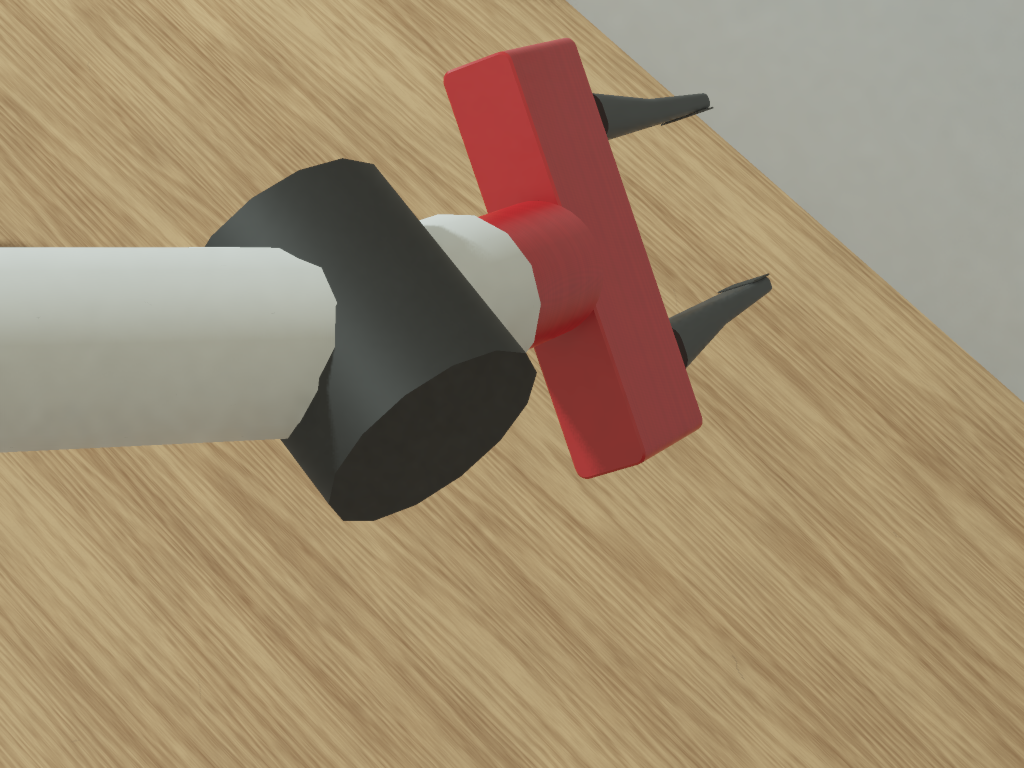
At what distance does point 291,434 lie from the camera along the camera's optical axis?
2.659 ft

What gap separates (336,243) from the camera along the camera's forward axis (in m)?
0.808

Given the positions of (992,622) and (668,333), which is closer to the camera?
(668,333)

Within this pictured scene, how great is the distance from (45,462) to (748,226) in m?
0.367

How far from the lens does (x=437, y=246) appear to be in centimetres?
82.8

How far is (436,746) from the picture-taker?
1287 mm

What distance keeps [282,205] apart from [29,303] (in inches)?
3.84

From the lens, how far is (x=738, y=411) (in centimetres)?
136.6

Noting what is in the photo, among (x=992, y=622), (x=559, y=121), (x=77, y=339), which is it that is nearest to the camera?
(x=77, y=339)

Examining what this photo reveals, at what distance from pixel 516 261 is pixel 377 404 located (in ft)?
0.352

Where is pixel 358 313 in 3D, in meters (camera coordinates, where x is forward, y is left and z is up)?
(0.797, 0.043, 0.020)

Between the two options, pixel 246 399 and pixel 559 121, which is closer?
pixel 246 399

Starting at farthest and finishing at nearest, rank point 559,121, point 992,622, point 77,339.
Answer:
1. point 992,622
2. point 559,121
3. point 77,339

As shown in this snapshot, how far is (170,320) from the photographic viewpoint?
767 mm

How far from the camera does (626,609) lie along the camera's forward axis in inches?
51.89

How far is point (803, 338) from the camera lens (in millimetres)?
1385

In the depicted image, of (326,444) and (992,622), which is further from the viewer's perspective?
(992,622)

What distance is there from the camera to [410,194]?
1425 millimetres

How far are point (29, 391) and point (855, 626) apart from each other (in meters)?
0.647

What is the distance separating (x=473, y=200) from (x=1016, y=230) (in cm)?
29.2

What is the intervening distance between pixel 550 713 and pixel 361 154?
1.043 ft

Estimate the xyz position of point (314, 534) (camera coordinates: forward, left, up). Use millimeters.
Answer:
(1337, 94, -71)

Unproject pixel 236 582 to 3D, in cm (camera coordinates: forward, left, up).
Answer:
(132.6, 12.9, -9.3)
